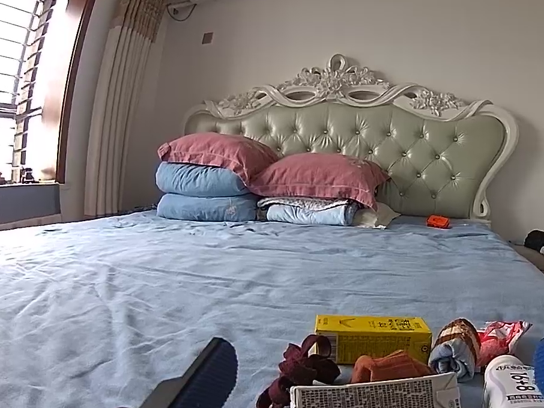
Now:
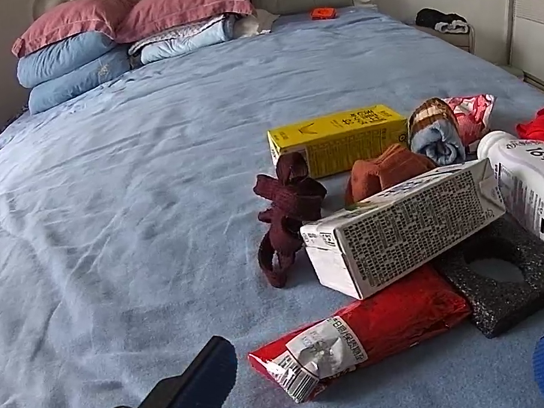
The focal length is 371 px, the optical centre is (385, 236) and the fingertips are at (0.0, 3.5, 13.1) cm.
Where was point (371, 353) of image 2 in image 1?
out of view
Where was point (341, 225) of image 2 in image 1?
[303, 388]
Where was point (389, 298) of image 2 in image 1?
out of view
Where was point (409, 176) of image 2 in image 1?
[398, 377]
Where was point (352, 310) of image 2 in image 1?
out of view
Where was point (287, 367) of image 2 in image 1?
out of view
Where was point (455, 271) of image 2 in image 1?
out of view
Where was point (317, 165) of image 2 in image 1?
[344, 353]
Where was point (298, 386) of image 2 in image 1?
out of view
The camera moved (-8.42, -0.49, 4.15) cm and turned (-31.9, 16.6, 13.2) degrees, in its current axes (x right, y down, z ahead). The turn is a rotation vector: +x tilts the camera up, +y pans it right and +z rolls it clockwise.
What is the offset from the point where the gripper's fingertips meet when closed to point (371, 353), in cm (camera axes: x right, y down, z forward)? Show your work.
Same point in image 1: out of view, so can't triangulate
Estimated depth ≈ 16.2 cm
Right of the camera ≈ -0.6 cm
Down from the camera ≈ 5.3 cm
From the fingertips = (right, down, depth) − fingertips = (-0.6, 5.3, 16.2) − (0.0, 3.5, 13.1) = (-0.6, 1.8, 3.1) cm
Would the fingertips close on that exact spot? no
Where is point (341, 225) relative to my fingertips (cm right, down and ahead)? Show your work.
Same point in image 1: (303, 388)
Lens distortion: noticeable, but triangulation still works here
Without the rotation = (303, 388) rotated by (31.9, -16.6, -13.2) degrees = (205, 205)
Parallax in x = 205 − 341 = -136 px
Pixels from centre = 205 − 385 = -180 px
Depth = (focal length × move right − pixels from centre × move ahead) ÷ parallax = (371 × (-8.42) − (-180) × 4.15) ÷ (-136) = (-3123.82 − (-747)) ÷ (-136) = -2376.82 ÷ (-136) = 17.5 cm
Right of the camera = (x − centre x) × depth ÷ focal length = (341 − 385) × 17.5 ÷ 371 = -2.1 cm
Down from the camera = (y − centre y) × depth ÷ focal length = (225 − 236) × 17.5 ÷ 371 = -0.5 cm
From the fingertips = (right, down, depth) − fingertips = (-2.1, -0.5, 17.5) − (0.0, 3.5, 13.1) = (-2.1, -4.0, 4.4) cm
Would the fingertips close on that exact spot? no
